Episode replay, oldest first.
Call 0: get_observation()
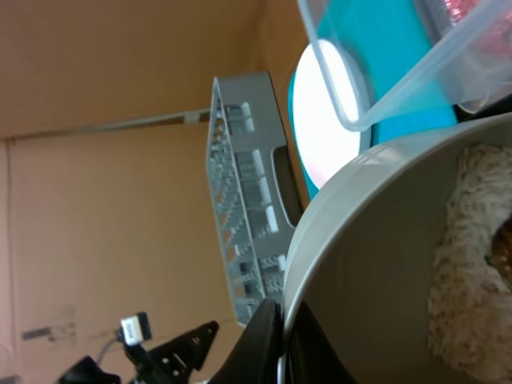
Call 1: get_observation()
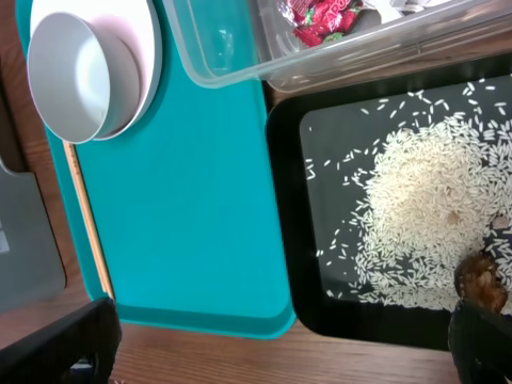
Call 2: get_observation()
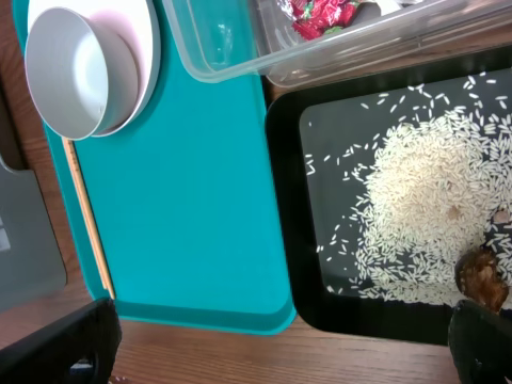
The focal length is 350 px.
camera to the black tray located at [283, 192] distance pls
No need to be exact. around 284 millimeters
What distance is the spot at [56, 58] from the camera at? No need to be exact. around 372 millimeters
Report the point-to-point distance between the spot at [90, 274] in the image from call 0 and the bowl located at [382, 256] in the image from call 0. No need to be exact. around 972 millimeters
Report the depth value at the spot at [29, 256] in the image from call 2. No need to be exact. around 478 millimeters
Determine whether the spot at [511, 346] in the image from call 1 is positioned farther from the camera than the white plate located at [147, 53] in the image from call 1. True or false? false
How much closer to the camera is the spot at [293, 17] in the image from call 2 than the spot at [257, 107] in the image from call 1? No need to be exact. 57 millimeters
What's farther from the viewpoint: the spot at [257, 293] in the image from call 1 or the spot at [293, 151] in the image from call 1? the spot at [257, 293] in the image from call 1
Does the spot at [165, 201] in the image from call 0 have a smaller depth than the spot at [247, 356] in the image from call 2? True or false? false
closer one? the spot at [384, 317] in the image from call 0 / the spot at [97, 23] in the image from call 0 the spot at [384, 317] in the image from call 0
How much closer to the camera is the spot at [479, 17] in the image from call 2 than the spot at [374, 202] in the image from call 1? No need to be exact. 60 millimeters
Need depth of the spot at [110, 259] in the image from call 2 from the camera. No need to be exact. around 452 millimeters
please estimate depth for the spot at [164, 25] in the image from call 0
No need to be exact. around 640 millimeters
